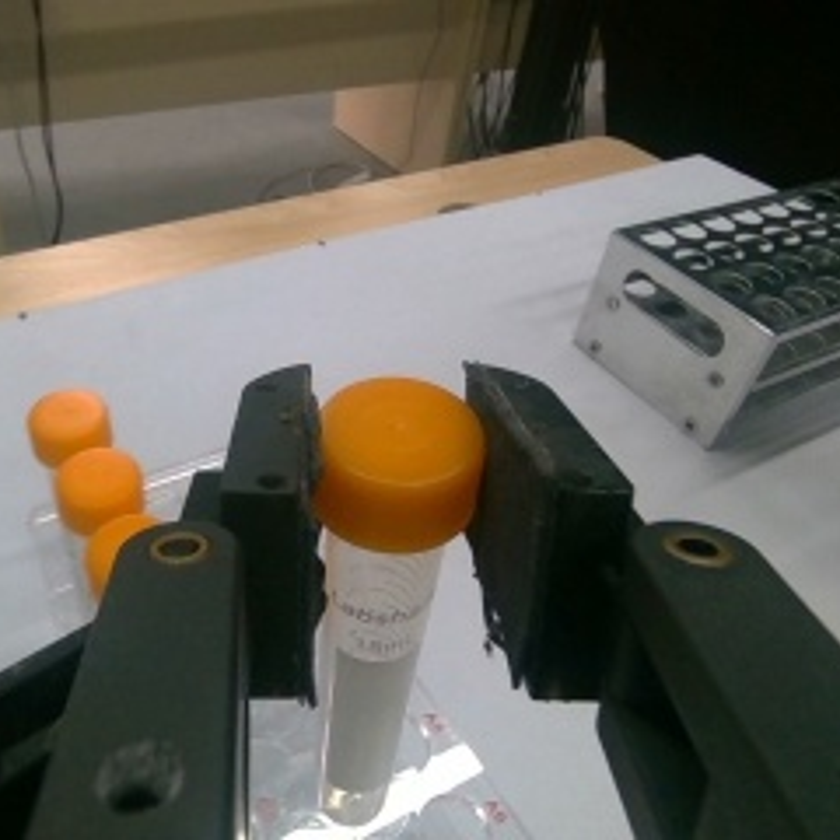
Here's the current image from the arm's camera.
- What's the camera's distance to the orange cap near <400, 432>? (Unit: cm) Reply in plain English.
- The depth of the orange cap near <400, 432> is 9.7 centimeters.
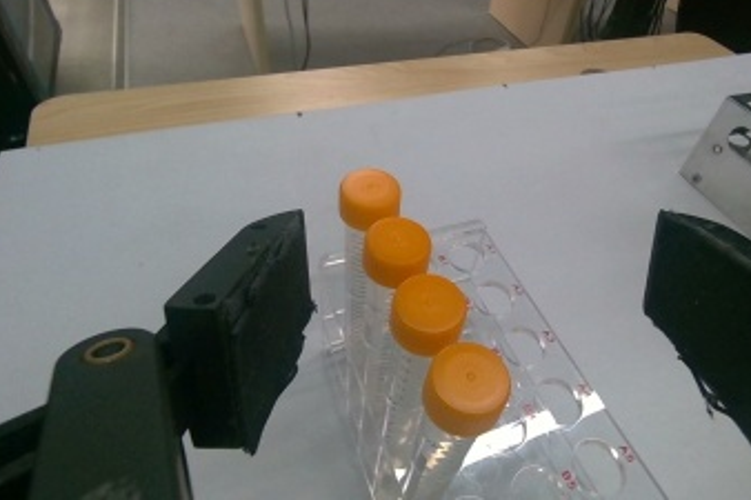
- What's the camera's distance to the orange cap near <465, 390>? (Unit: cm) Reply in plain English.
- The depth of the orange cap near <465, 390> is 11.5 centimeters.
